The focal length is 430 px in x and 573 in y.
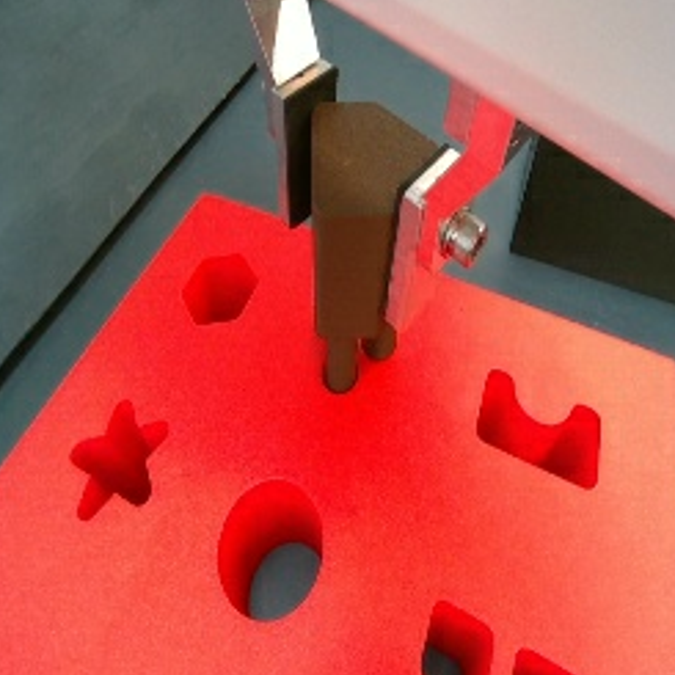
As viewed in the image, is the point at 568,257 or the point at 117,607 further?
the point at 568,257

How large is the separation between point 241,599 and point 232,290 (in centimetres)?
11.1

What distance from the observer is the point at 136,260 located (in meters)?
0.286

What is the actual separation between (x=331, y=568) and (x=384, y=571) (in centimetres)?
1.7

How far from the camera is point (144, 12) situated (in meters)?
0.335

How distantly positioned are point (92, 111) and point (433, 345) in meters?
0.274

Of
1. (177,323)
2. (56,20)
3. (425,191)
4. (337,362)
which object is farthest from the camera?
(56,20)

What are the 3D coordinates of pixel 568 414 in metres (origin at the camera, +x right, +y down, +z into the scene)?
(0.085, 0.021, 0.161)

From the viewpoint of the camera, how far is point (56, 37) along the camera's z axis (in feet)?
0.940

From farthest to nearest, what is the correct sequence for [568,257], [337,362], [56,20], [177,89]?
[177,89], [56,20], [568,257], [337,362]

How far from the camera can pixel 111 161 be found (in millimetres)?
305

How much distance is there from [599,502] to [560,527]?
0.016 meters

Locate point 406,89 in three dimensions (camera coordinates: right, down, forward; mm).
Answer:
(59, -158, 367)

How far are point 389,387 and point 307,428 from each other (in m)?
0.034

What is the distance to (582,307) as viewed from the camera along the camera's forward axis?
24.8cm

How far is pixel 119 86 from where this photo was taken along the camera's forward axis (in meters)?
0.315

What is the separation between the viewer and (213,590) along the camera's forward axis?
0.136 metres

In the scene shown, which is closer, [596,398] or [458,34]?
[458,34]

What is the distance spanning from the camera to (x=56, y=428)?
16.8 centimetres

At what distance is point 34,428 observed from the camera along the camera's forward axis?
0.551 ft

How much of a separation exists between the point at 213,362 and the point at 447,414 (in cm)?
9.6

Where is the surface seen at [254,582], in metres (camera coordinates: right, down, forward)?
(-0.035, 0.078, 0.182)

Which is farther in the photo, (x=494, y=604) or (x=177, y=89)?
(x=177, y=89)
